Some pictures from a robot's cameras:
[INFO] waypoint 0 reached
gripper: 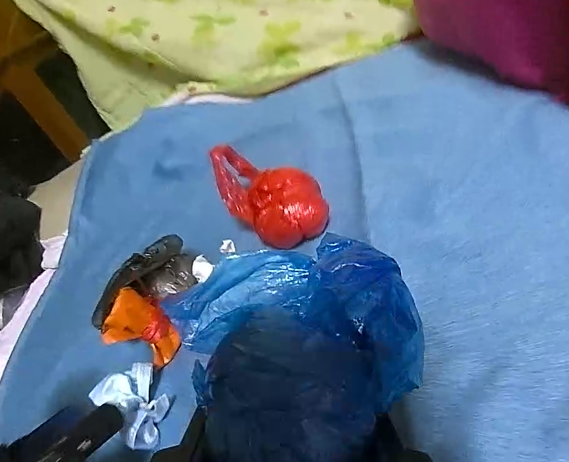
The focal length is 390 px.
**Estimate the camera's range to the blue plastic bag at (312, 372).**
Close to 10.2 cm.

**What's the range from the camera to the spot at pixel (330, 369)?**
The camera is 10.3 cm from the spot at pixel (330, 369).

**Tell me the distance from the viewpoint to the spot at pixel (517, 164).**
It's roughly 25.6 cm from the lens.

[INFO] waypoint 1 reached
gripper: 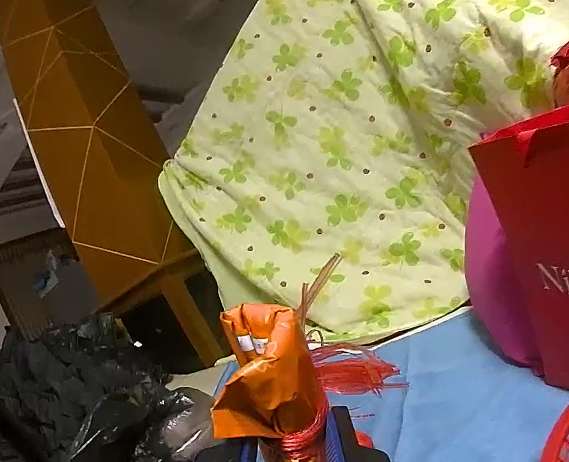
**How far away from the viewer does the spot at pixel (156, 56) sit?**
Roughly 329.8 cm.

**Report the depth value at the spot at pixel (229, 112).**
134.0 cm from the camera.

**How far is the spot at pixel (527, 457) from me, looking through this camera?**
About 31.1 cm from the camera.

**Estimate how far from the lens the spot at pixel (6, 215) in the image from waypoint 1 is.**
Roughly 400.4 cm.

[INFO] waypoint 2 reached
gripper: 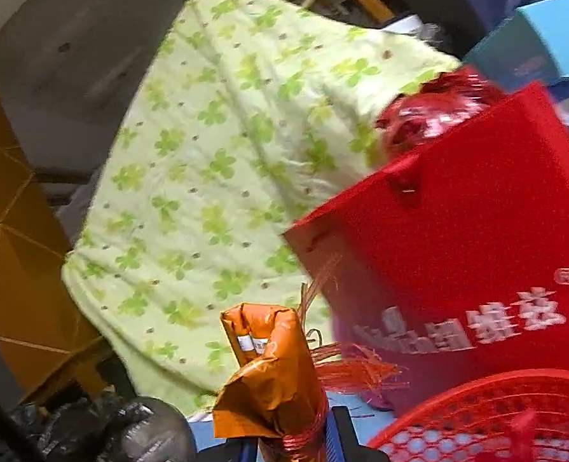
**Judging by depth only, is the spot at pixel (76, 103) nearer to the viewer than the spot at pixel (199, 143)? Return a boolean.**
False

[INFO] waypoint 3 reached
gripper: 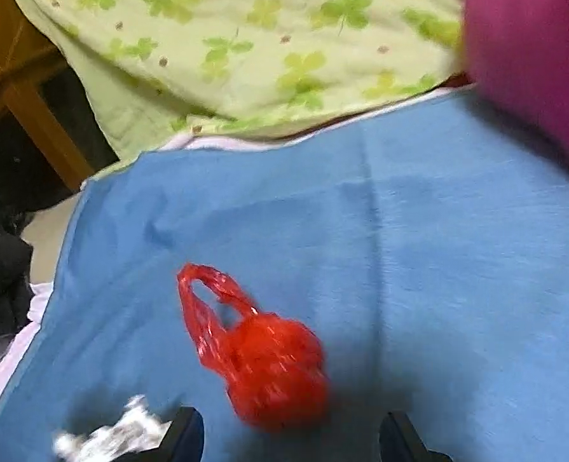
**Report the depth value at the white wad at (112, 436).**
18.5 cm from the camera.

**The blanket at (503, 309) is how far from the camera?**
It's 19.7 cm away.

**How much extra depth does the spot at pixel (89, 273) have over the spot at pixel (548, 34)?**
The gap is 31.0 cm.

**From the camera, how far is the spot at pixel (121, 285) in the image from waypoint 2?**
Roughly 133.5 cm from the viewpoint.

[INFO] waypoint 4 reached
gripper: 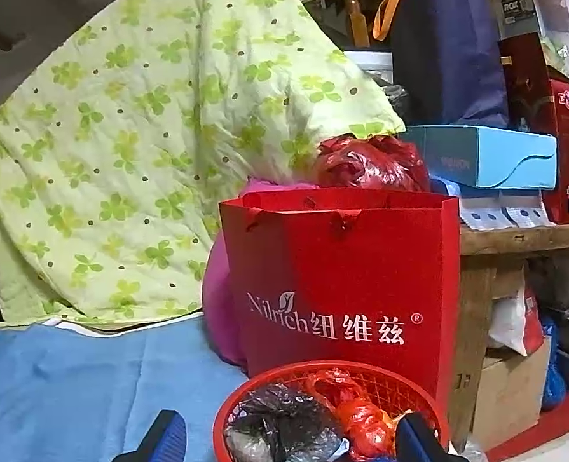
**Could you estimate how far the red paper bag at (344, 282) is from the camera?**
Its depth is about 46.2 cm.

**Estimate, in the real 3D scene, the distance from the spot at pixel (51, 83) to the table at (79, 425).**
approx 120.3 cm

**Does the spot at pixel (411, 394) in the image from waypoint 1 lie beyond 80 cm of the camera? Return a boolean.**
False

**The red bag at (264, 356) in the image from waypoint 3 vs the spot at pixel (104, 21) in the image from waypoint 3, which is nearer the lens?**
The red bag at (264, 356) in the image from waypoint 3 is closer.

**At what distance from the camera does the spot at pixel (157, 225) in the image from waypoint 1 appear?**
About 134.7 cm from the camera.

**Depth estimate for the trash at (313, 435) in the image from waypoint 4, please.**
It's about 32.8 cm away.

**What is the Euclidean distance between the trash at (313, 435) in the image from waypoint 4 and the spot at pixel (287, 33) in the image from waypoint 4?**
Roughly 105.6 cm.

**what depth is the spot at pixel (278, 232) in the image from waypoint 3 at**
Its depth is about 37.7 cm.

